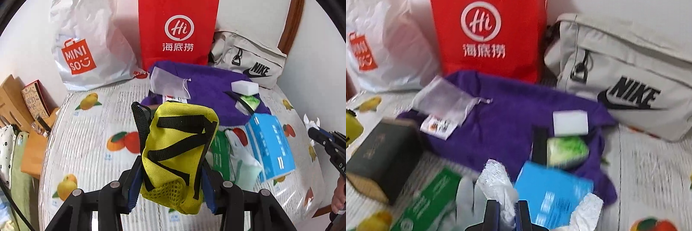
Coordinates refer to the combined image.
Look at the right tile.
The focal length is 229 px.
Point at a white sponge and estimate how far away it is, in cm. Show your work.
Location: (571, 122)
Opposite edges: (553, 124), (588, 122)
Apparent size = sqrt((588 - 553)^2 + (124 - 122)^2) = 35 px
Physical size: about 5.2 cm
Depth = focal length * physical size / apparent size = 229 * 5.2 / 35 = 34.0 cm
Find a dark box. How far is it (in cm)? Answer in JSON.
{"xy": [383, 160], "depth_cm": 27.3}
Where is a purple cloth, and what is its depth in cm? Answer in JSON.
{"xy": [502, 119], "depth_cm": 41.5}
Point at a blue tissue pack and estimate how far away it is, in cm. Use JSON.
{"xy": [550, 197], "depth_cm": 23.2}
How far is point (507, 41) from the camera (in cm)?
41.8
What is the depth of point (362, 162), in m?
0.271
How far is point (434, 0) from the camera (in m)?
0.384
